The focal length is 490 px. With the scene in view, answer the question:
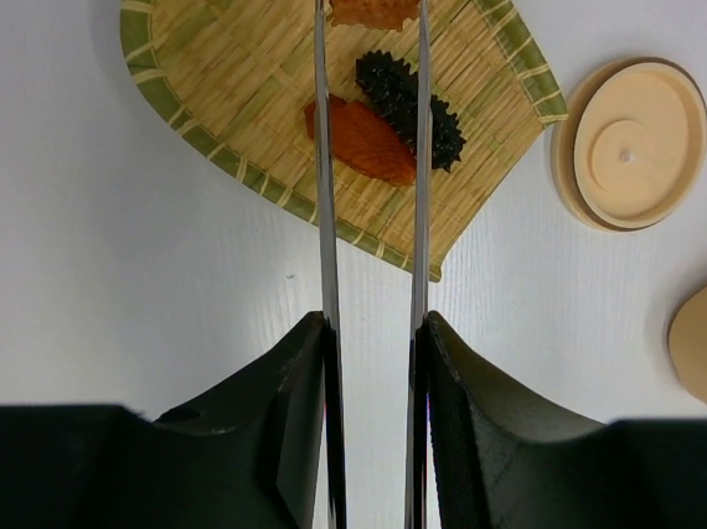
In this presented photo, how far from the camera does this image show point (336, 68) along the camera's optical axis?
0.850ft

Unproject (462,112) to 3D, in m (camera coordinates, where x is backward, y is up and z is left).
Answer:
(-0.267, 0.085, -0.061)

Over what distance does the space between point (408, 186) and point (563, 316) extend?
15.8cm

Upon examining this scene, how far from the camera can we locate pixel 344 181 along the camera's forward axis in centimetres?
26.1

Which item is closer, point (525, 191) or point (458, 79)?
point (458, 79)

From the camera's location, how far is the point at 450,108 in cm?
26.6

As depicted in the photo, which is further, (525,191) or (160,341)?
(525,191)

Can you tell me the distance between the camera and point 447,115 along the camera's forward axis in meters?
0.25

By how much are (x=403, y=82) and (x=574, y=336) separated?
221mm

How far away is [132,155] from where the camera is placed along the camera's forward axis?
25.3 cm

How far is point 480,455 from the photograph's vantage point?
0.213 feet

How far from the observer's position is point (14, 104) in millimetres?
236

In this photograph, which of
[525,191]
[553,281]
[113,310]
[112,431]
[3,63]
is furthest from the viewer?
[553,281]

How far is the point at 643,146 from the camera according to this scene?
30.9 cm

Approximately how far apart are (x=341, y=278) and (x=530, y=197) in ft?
0.44

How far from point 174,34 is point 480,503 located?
0.23 m

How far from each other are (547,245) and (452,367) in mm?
252

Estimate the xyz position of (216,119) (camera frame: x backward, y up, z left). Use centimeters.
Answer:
(-23.6, 7.0, 6.6)

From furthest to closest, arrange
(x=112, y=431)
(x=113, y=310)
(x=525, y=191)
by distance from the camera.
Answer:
(x=525, y=191)
(x=113, y=310)
(x=112, y=431)

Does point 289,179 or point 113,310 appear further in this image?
point 113,310

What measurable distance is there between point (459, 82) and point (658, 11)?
0.510 ft

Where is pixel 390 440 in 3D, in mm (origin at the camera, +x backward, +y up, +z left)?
(-328, -119, -25)

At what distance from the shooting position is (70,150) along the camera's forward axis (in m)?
0.25
